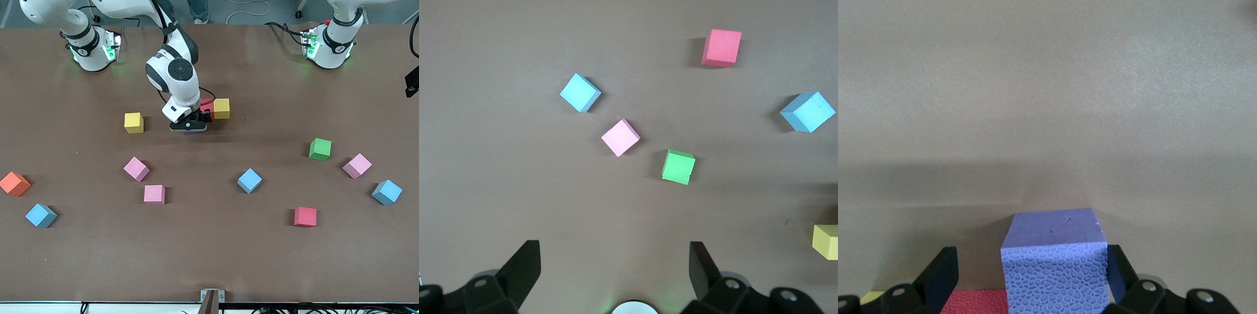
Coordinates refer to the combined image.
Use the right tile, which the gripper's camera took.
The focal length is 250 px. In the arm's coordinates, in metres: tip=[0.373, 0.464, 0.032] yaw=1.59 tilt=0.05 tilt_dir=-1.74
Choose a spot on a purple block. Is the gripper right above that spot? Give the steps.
Purple block: at (1054, 258)
Spot straight below the gripper: (1032, 250)
Offset right in the picture ≈ 0.015 m
Offset up in the picture ≈ 0.009 m (as if seen from straight overhead; perspective puts the point's pixel below the landing spot)
Picture right, in the arm's axes = (cos(yaw), sin(yaw)) = (cos(1.59), sin(1.59)) = (-0.019, 1.000)
Picture up, in the arm's axes = (-sin(yaw), cos(yaw)) = (-1.000, -0.019)
Move = offset right × picture right + offset up × picture up = 0.015 × (-0.019, 1.000) + 0.009 × (-1.000, -0.019) = (-0.009, 0.015) m
New position = tip + move = (0.373, 0.464) + (-0.009, 0.015) = (0.364, 0.479) m
Distance to move = √((-0.009)² + 0.015²) = 0.017 m
Lined up (within 0.02 m)? 0.017 < 0.02, so yes
